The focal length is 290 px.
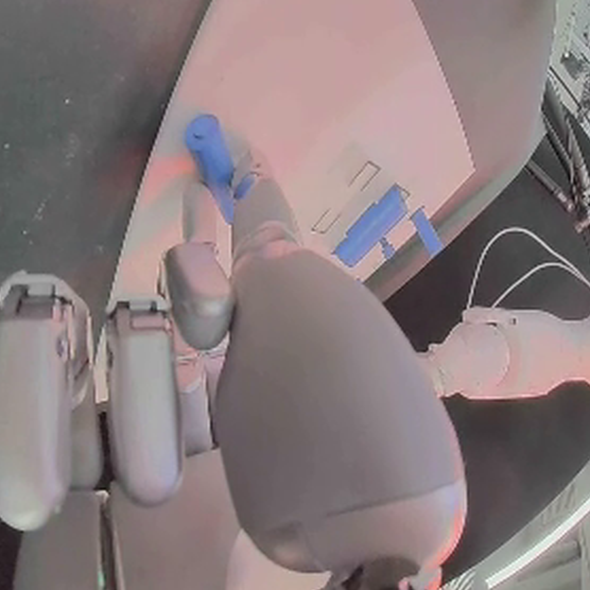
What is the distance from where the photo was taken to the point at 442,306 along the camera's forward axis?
715mm

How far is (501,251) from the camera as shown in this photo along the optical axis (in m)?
0.632

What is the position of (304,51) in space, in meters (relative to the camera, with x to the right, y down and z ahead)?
(0.006, -0.078, 0.100)

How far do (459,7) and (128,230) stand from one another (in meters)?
0.210

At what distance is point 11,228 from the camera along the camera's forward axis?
0.080m

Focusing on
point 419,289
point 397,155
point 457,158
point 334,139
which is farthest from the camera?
point 419,289

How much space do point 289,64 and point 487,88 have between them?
0.715 ft

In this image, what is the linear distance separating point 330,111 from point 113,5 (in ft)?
0.346

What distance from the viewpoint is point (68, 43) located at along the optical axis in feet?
0.172

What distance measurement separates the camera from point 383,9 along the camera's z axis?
0.327 ft

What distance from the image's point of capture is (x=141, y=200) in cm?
11.2

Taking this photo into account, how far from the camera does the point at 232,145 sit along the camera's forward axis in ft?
0.387

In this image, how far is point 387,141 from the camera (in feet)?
0.590

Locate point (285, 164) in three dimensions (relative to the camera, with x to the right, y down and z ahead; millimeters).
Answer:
(-4, -56, 146)

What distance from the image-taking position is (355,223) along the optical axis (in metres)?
0.213

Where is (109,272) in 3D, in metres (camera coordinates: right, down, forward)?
(-0.104, -0.009, 0.139)

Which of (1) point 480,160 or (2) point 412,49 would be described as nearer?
(2) point 412,49

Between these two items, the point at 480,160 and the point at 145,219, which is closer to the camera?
the point at 145,219

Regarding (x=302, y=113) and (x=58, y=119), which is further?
(x=302, y=113)

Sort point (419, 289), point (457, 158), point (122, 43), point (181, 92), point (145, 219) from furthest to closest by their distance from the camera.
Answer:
point (419, 289)
point (457, 158)
point (145, 219)
point (181, 92)
point (122, 43)

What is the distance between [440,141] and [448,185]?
12.1cm

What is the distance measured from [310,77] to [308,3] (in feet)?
0.096
